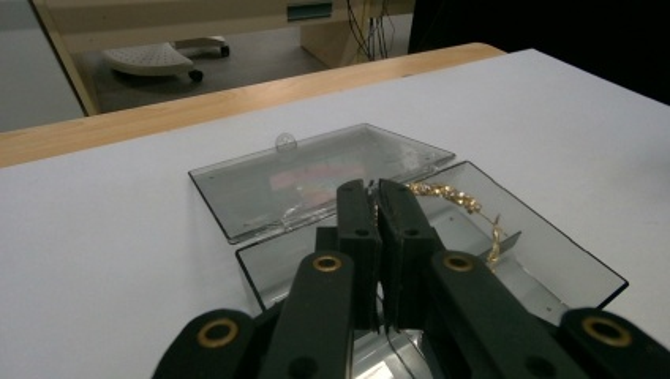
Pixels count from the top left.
Work out whether point (48, 157) or point (484, 198) is the more distant one.

point (48, 157)

Has point (416, 264) got more than 20 centimeters of space between it and the camera? Yes or no?

no

Which one's nearer, point (111, 60) or point (637, 278)?

point (637, 278)

What's the distance from my viewpoint to point (304, 144) in cm? Digits only.

32.7

How far from the camera would you say point (637, 272) is in cm? Digits only.

25.0

Estimate the true distance between point (111, 60) and point (484, 198). In cm, please. Digits only.

183.7

